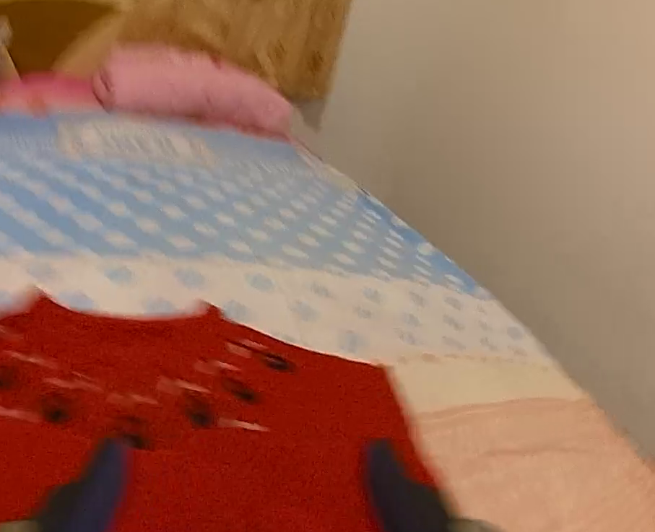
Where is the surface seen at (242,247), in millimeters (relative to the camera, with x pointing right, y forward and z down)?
(-102, 523, -23)

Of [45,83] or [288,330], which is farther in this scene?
[45,83]

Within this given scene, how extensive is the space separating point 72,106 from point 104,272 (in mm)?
839

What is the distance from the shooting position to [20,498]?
0.534 ft

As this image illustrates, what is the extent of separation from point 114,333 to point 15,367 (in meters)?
0.085

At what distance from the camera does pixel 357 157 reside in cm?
204.6

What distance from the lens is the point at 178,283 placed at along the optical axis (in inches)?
16.08

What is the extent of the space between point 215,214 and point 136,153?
0.907ft

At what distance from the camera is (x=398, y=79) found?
1860mm

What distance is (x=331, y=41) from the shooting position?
64.98 inches

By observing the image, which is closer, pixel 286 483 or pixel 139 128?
pixel 286 483

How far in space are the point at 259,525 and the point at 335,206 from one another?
646mm

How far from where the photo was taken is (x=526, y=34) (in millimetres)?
1324

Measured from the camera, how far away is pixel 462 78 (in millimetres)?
1592

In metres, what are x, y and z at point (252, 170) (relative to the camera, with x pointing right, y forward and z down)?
(-0.141, 0.839, -0.188)

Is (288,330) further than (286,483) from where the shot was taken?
Yes

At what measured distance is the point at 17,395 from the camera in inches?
8.75

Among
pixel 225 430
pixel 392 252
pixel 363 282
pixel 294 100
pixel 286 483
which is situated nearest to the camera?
pixel 286 483

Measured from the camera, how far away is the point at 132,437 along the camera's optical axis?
9.26 inches

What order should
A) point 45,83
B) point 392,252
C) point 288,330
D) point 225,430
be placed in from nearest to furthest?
point 225,430 → point 288,330 → point 392,252 → point 45,83

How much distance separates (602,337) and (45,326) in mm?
1451

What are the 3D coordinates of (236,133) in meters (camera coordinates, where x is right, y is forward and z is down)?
(-0.229, 1.125, -0.357)

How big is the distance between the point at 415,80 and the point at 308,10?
54.0cm
